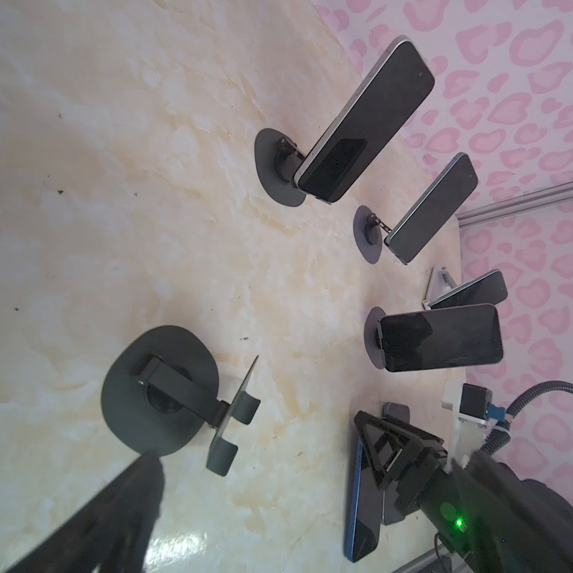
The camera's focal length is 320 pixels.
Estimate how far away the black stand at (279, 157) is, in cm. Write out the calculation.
True size ≈ 8.1 cm
Endpoints: (278, 131), (281, 204)
Size in pixels = √((281 - 278)² + (204 - 131)²) = 73 px
Distance from the camera = focal length × true size / size in pixels = 320 × 8.1 / 73 = 35.5 cm
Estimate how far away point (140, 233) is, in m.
0.24
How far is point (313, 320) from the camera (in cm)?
37.8
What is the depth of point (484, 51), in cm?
54.3
